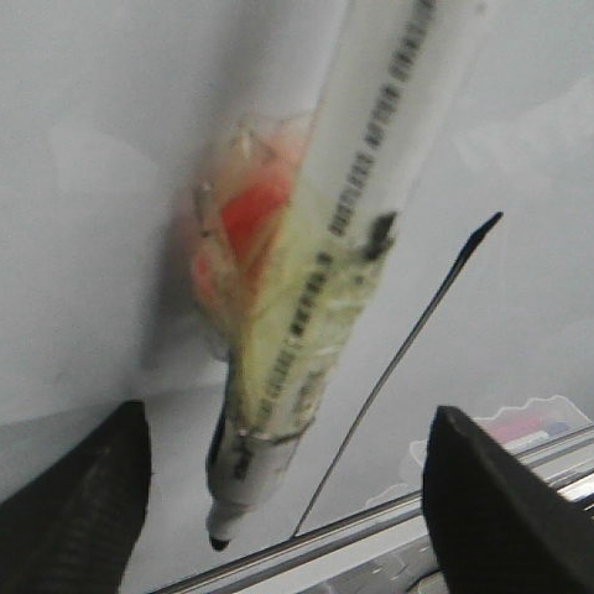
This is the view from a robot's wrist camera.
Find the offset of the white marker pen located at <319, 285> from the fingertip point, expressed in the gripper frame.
Right: 0.4cm, up: 4.0cm and back: 1.7cm
